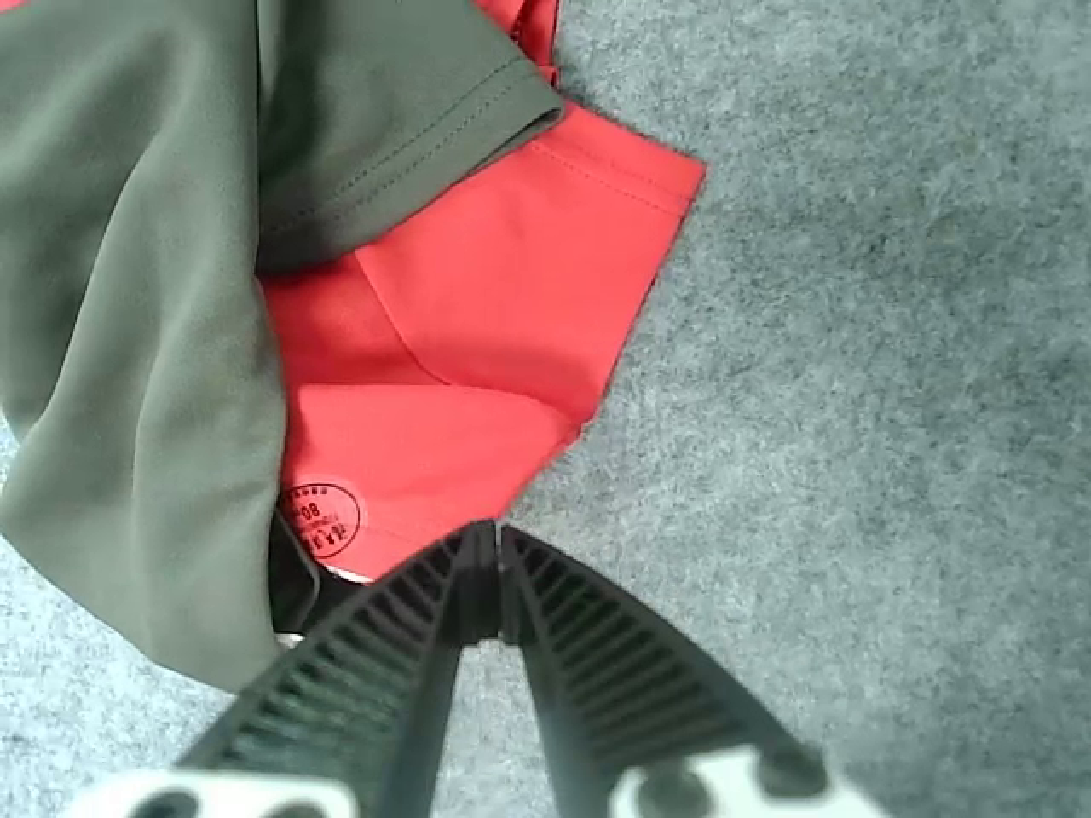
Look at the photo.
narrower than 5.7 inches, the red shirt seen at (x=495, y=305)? Yes
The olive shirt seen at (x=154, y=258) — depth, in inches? Roughly 7.9 inches.
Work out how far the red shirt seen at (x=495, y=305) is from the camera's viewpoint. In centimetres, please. The camera is 23.6 centimetres from the red shirt seen at (x=495, y=305).
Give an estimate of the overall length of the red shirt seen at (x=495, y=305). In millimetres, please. Best guess, 134 millimetres.
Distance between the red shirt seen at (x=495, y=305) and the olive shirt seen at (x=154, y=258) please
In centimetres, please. About 9.4 centimetres.
